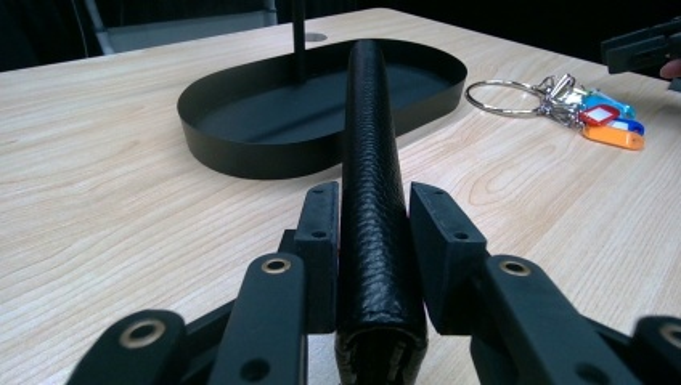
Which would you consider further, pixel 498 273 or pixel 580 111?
pixel 580 111

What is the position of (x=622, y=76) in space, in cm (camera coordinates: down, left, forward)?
(-15.1, -36.9, 44.8)

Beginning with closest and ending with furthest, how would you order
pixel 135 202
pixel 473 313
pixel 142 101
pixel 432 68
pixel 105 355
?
1. pixel 105 355
2. pixel 473 313
3. pixel 135 202
4. pixel 142 101
5. pixel 432 68

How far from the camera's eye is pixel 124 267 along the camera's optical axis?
18.6 centimetres

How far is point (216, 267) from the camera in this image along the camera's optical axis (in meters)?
0.189

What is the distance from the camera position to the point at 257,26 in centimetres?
164.3

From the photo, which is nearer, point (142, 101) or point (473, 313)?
point (473, 313)

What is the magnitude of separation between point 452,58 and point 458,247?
0.365 meters

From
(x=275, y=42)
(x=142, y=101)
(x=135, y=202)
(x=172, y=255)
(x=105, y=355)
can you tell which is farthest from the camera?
(x=275, y=42)

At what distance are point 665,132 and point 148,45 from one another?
1.658 metres

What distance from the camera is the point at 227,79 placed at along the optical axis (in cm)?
32.8

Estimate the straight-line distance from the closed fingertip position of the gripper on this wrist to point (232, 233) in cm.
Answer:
12.4

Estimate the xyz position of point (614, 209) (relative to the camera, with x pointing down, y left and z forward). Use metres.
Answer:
(0.012, -0.191, 0.239)

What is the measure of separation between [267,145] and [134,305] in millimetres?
119

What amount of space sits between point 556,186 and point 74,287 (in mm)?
312

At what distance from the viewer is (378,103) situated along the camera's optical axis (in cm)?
17.7

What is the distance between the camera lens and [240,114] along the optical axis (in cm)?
32.4

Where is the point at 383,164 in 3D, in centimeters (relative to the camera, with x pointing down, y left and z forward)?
(-1.0, -1.6, 12.6)

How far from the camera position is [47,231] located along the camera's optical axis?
0.667 ft

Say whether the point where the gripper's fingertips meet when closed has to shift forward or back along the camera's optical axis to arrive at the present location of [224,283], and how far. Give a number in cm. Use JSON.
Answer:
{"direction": "forward", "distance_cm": 6.9}

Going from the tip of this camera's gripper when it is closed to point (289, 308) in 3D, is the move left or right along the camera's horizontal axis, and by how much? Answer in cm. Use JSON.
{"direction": "left", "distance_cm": 1.9}

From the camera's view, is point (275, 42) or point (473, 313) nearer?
point (473, 313)

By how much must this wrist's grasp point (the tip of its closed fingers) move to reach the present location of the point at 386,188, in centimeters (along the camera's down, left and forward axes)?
(-0.8, -0.4, -0.2)

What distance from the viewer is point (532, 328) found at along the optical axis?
54 millimetres

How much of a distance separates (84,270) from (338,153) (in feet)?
0.559

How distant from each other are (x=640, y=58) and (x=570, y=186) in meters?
0.174

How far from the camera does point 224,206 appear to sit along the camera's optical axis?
0.745ft
